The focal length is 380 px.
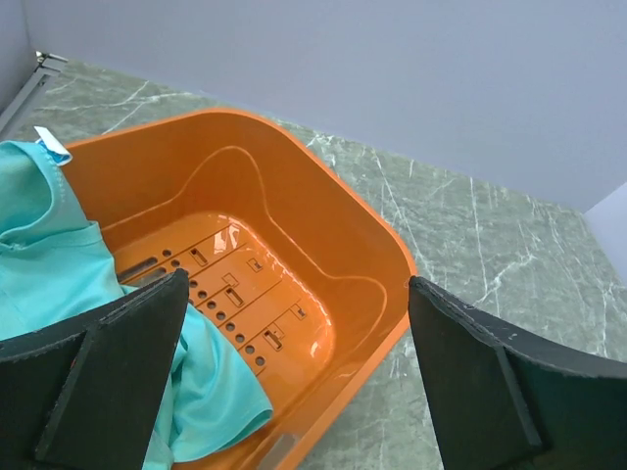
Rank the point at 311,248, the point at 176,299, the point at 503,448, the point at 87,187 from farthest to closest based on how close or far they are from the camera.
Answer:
the point at 311,248 → the point at 87,187 → the point at 176,299 → the point at 503,448

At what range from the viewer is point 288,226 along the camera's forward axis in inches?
17.52

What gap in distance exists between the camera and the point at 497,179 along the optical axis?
2.754ft

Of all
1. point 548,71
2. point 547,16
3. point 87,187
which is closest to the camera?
point 87,187

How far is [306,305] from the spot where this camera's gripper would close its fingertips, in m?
0.305

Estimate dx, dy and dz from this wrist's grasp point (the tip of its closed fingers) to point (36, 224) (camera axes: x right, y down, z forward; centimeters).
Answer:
(-19.0, -2.7, 12.0)

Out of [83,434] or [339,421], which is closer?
[83,434]

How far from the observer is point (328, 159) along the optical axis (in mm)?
677

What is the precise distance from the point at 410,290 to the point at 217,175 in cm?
32.9

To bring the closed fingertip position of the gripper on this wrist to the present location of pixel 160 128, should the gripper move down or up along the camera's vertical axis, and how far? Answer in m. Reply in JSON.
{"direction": "up", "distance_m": 0.114}

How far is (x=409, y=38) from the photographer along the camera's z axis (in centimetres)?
60.1

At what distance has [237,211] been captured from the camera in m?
0.474

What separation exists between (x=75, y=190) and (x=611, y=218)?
105.1cm

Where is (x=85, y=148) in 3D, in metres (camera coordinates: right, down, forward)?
(-0.176, -0.069, 0.295)

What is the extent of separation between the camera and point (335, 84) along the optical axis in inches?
25.84

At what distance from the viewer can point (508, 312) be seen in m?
0.612

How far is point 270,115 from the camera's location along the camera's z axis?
2.269 feet

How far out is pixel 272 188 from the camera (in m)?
0.433

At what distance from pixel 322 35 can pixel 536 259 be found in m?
0.564

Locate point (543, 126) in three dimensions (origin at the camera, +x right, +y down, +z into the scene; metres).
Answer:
(0.450, -0.216, 0.739)

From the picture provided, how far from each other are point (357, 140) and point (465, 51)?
0.236 m

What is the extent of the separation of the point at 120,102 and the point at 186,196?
0.260m

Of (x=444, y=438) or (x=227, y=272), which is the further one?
(x=227, y=272)

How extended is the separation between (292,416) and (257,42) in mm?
536

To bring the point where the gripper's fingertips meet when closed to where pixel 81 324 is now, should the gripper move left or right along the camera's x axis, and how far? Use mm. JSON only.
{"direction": "left", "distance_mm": 50}

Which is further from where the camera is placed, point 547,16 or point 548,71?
point 548,71

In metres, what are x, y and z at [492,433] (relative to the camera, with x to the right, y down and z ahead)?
(0.038, 0.041, 0.080)
